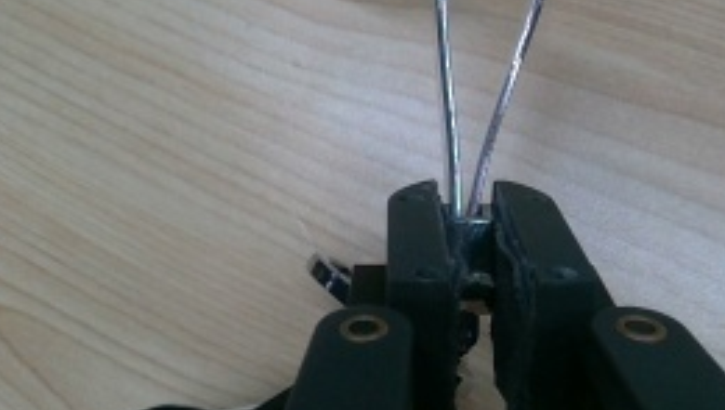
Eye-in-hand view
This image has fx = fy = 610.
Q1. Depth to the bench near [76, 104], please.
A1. 178 mm

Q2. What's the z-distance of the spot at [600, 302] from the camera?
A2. 76 mm

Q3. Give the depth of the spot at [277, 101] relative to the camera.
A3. 162 mm

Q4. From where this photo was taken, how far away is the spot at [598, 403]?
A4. 72 mm

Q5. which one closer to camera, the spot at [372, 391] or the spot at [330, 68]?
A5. the spot at [372, 391]

